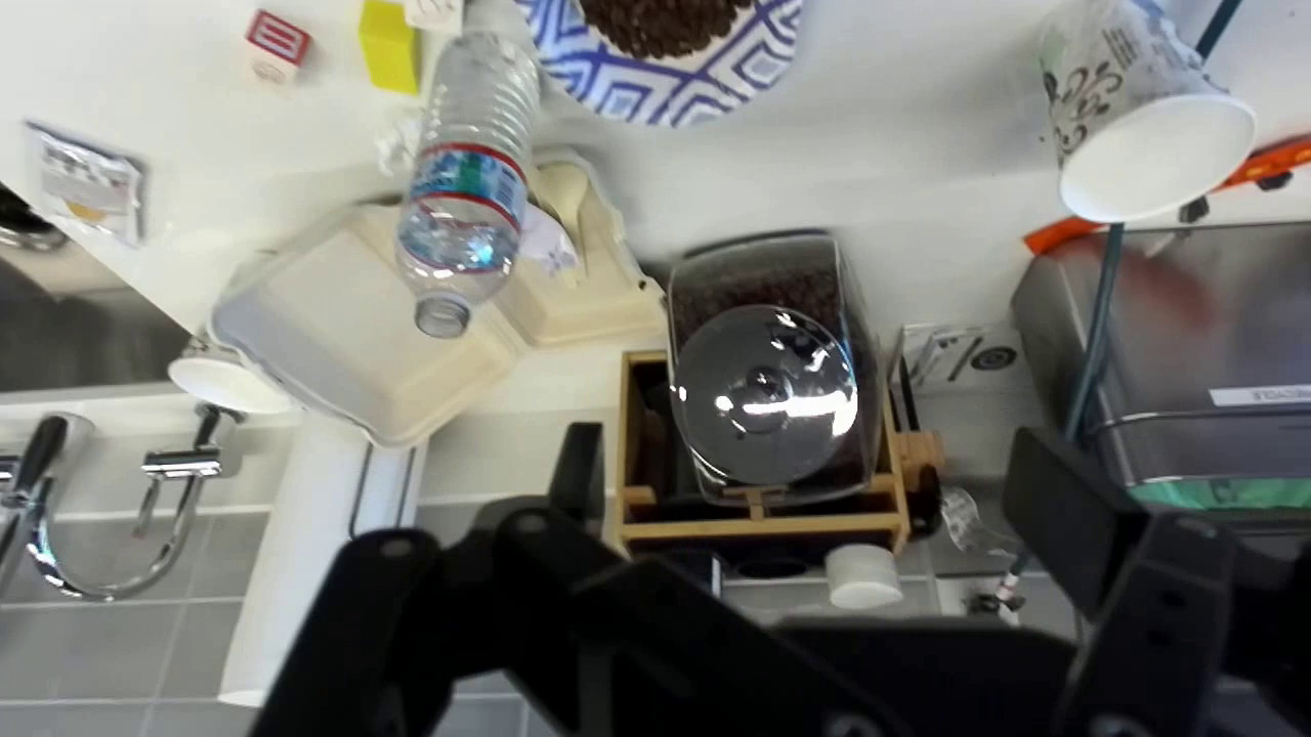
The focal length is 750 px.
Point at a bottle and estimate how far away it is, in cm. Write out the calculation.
Position in the image: (462, 213)
Edges: (414, 173), (525, 200)
Span in the image = √((525 − 414)² + (200 − 173)²) = 114 px
Actual span ≈ 5.7 cm
Distance = focal length × actual span ÷ span in the image = 750 × 5.7 ÷ 114 = 37.5 cm
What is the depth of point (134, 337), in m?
0.909
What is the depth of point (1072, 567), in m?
0.135
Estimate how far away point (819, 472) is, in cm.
54.8
